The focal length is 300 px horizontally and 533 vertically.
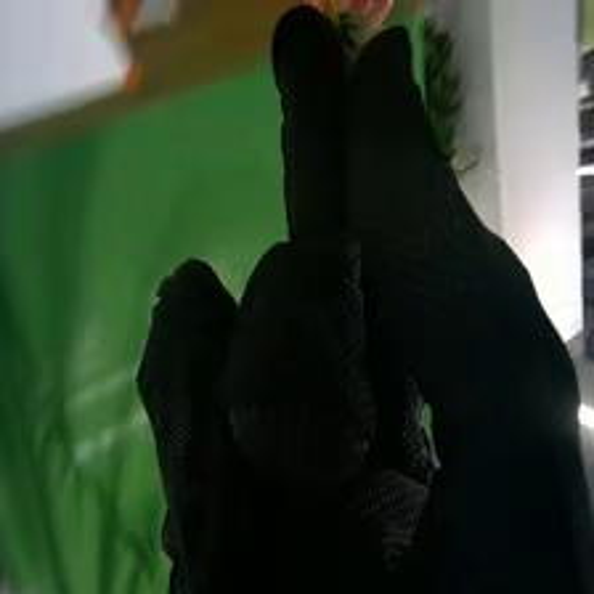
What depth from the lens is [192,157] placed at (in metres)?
1.14

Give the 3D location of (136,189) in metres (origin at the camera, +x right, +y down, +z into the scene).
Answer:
(-0.602, -0.218, 1.098)

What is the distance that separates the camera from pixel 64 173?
3.413 ft

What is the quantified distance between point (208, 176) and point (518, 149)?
264.7 cm

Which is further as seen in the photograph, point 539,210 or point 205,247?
point 539,210

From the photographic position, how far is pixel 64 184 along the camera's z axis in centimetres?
104.6

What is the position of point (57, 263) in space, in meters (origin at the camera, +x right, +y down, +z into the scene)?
(-0.882, -0.063, 1.078)

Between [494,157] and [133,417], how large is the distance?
2.88 m

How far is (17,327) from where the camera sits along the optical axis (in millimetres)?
1076

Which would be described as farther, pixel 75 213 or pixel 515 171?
pixel 515 171

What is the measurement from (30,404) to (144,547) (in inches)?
20.38

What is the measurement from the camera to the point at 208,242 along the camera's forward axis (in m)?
1.17

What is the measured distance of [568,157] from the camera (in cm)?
269.9

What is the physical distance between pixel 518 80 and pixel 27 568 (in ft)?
11.48

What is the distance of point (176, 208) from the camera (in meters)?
1.14

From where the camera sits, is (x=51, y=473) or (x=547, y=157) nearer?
(x=51, y=473)

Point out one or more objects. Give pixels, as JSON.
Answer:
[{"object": "pink flower", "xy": [377, 9]}]

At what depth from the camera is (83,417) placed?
114.5 centimetres
